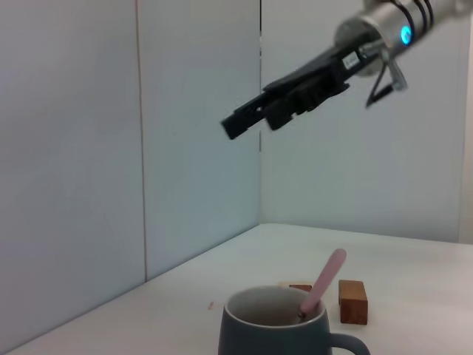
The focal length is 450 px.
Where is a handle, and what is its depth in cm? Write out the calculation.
Location: (324, 282)
Edges: (301, 318), (342, 249)
Apparent size = sqrt((342 - 301)**2 + (318 - 249)**2) = 80 px
Real size ~ 6.7 cm
Depth = focal length * real size / apparent size = 450 * 6.7 / 80 = 37.7 cm
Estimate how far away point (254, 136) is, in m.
1.039
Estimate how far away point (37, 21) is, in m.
0.501
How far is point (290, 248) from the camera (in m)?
0.863
